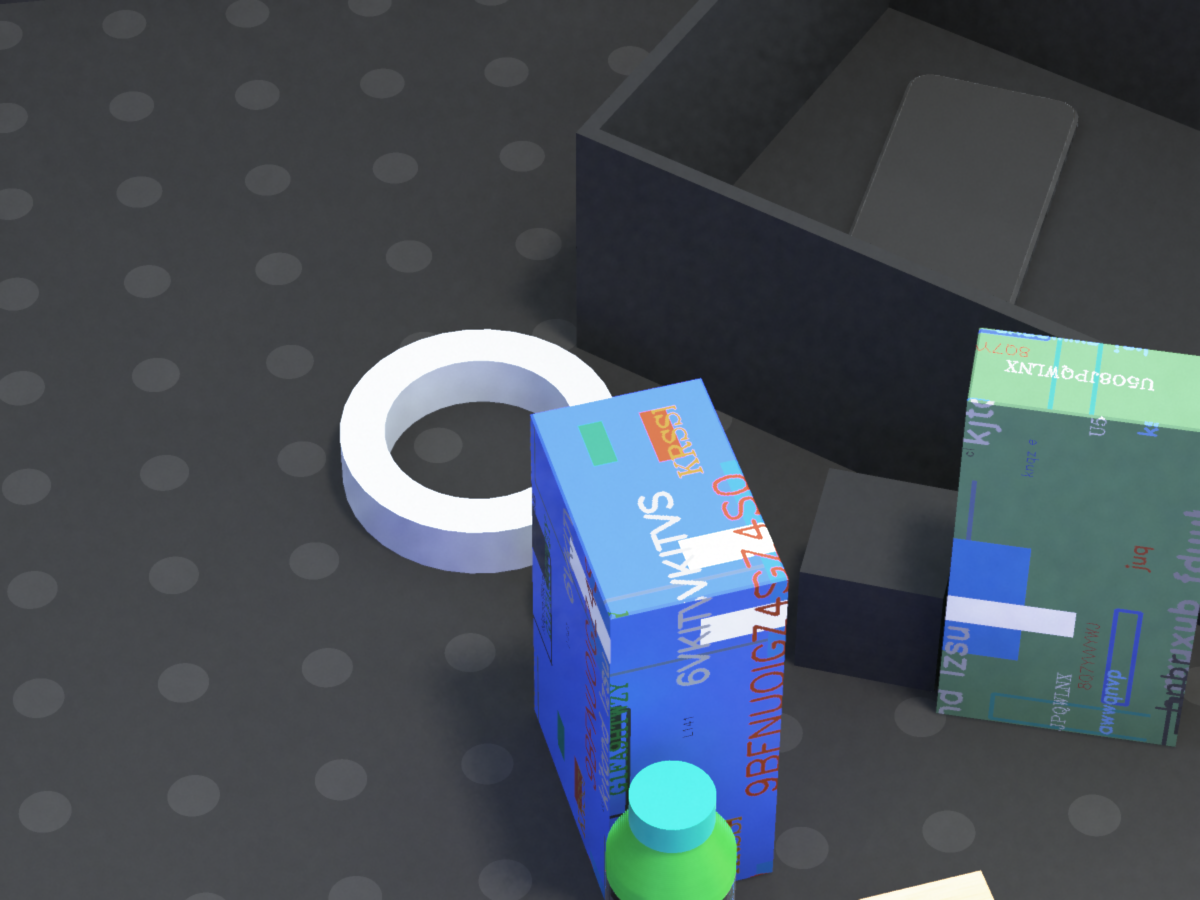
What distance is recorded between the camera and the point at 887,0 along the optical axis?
1.794m

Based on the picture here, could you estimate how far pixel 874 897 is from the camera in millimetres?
1429

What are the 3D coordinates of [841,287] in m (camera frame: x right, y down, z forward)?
(0.093, -0.063, 1.542)

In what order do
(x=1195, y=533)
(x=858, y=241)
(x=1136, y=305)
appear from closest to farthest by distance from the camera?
1. (x=1195, y=533)
2. (x=858, y=241)
3. (x=1136, y=305)

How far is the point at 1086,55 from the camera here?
1752mm

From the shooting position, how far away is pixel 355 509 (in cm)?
158.9

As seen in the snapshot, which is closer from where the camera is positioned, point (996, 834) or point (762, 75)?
point (996, 834)

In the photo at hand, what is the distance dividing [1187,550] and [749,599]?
0.586 feet

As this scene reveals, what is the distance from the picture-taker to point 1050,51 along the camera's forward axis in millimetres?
1762

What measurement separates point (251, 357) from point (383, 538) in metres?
0.119

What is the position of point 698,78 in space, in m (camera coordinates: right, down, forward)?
(0.040, -0.152, 1.638)

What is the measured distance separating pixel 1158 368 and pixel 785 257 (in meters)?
0.193

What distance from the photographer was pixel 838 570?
1500 mm

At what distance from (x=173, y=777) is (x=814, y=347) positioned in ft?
0.992

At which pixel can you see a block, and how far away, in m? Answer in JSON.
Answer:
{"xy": [876, 580], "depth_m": 1.497}

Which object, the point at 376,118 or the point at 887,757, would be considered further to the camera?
the point at 376,118

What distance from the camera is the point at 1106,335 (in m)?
1.658

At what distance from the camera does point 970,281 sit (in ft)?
5.472
